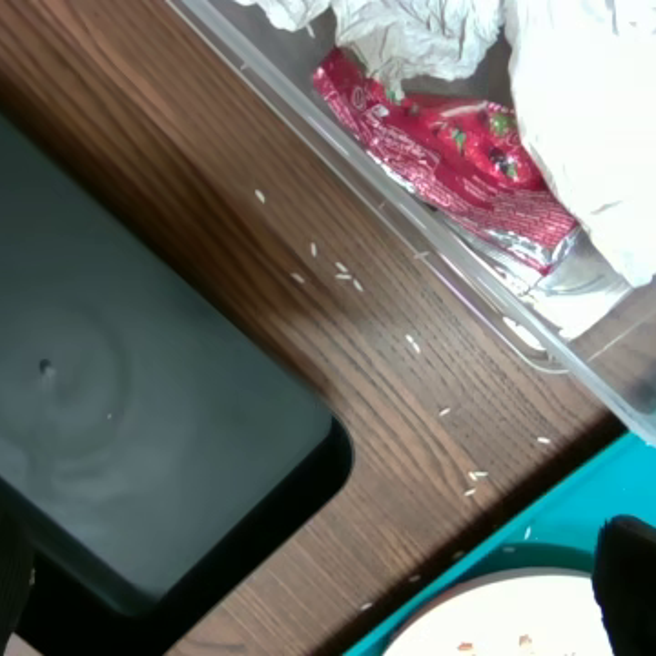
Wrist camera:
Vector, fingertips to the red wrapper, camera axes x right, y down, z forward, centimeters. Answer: (5.1, -10.9, 13.9)
